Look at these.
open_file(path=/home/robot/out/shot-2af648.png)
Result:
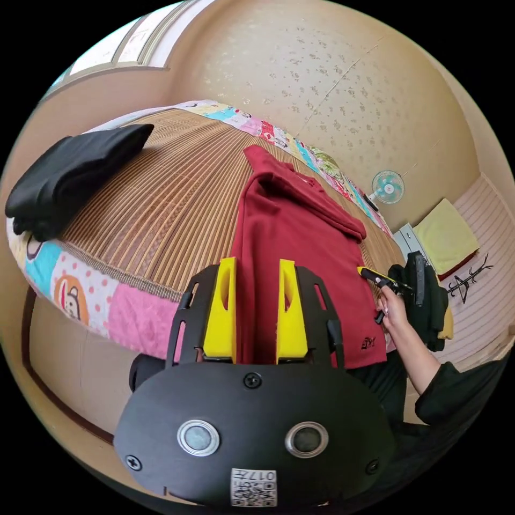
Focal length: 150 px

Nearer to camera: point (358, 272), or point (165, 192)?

Point (165, 192).

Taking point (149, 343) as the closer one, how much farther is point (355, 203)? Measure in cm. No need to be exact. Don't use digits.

Eighty-three centimetres.

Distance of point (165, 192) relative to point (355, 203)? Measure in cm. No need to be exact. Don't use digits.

One hundred twenty centimetres.

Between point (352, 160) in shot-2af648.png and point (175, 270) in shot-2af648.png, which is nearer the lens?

Point (175, 270) in shot-2af648.png.

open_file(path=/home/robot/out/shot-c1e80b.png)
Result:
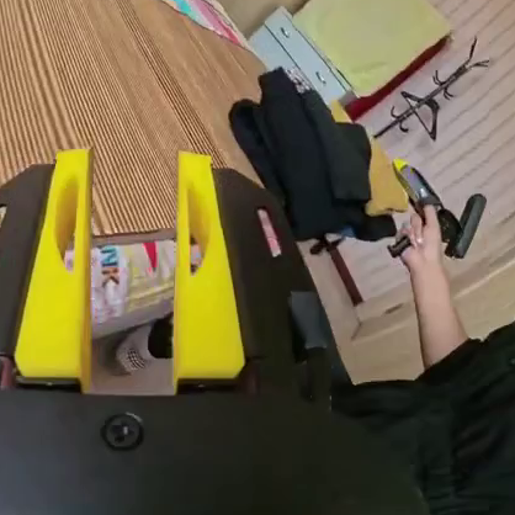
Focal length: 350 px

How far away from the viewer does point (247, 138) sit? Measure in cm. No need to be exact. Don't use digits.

Eighty-seven centimetres.

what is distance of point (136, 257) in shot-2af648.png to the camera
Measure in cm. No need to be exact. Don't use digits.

Sixteen centimetres.

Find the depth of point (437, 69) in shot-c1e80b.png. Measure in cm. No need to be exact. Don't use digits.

Two hundred forty-five centimetres.

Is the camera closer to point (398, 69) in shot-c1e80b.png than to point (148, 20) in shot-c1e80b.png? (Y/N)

N.

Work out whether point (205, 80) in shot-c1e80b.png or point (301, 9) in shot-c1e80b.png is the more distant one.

Point (301, 9) in shot-c1e80b.png.

